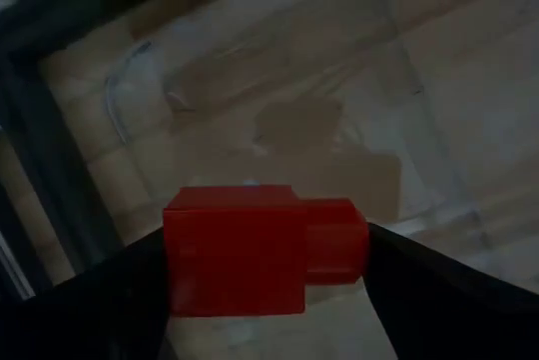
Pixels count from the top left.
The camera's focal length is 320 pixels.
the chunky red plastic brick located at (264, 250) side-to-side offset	left: 0.2in
